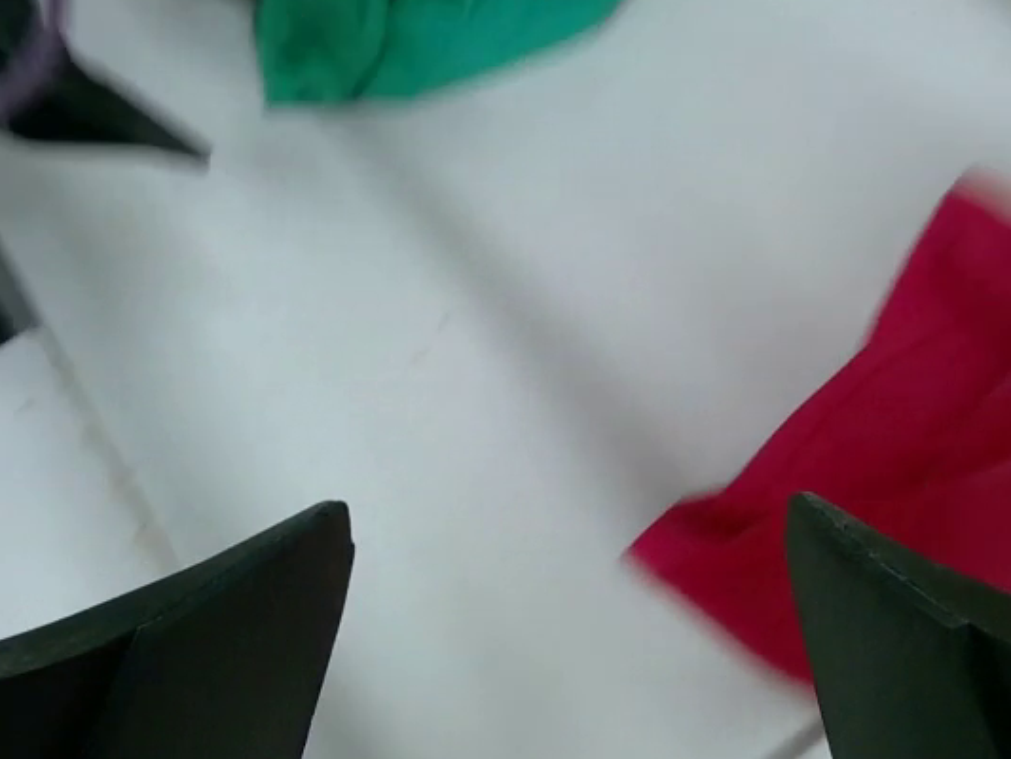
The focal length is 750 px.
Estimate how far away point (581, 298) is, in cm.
47.5
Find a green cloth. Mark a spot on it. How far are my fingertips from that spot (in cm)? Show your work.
Where the fingertips would meet: pixel (567, 514), depth ~ 14.9 cm
Green cloth: pixel (351, 27), depth ~ 51.1 cm
Forward = object depth - fingertip depth = 51.1 - 14.9 = 36.2 cm
Right of the fingertips ~ -16.1 cm
Down from the fingertips ~ -28.7 cm
Distance = sqrt(forward**2 + right**2 + down**2) = sqrt(36.2**2 + (-16.1)**2 + (-28.7)**2) = 48.9 cm
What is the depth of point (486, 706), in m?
0.393
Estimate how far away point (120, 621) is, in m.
0.088
